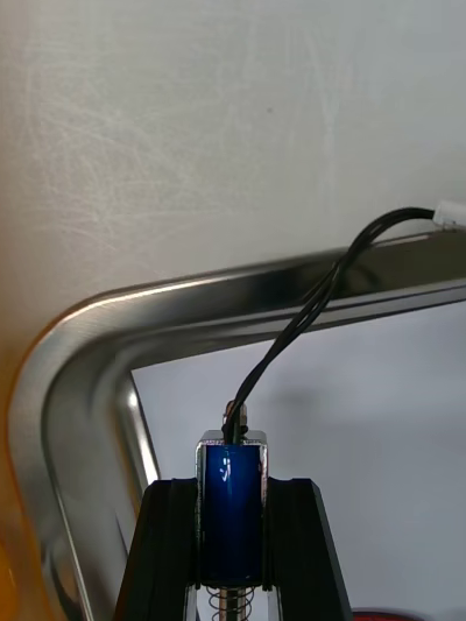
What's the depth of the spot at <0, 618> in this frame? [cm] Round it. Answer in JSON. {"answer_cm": 16}
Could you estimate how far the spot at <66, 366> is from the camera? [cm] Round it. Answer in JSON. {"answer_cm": 12}
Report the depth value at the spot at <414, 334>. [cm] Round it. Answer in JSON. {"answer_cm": 14}
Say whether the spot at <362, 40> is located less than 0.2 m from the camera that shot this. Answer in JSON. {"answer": true}
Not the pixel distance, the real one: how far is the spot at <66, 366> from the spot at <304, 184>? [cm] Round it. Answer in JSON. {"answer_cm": 8}
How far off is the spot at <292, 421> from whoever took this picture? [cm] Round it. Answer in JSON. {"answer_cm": 14}
